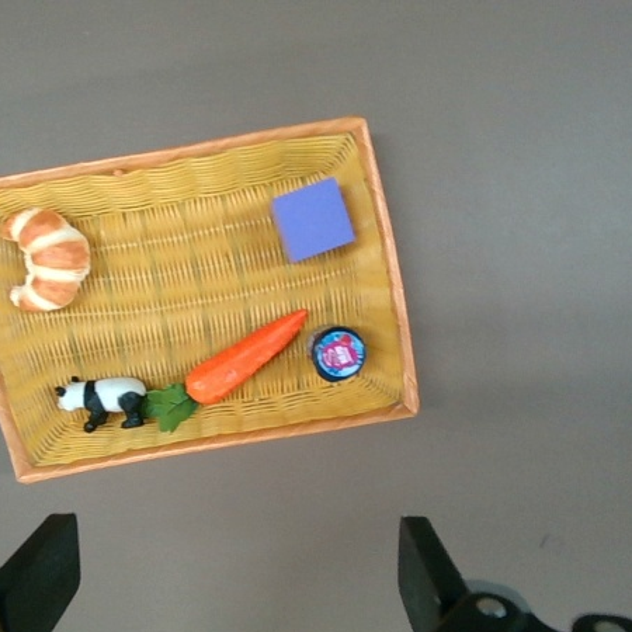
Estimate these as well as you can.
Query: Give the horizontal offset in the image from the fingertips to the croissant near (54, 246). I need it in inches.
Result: Maybe 7.6 in to the left.
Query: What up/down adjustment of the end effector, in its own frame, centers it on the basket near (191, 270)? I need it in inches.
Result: Shift 4.0 in up.
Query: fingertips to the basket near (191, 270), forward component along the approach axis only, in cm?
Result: The basket near (191, 270): 40.5 cm.
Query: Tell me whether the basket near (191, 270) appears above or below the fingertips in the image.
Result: The basket near (191, 270) appears above the fingertips in the image.
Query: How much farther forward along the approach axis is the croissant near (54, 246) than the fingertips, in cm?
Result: 35.3 cm from the fingertips.
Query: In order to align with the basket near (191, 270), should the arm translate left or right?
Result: Left.
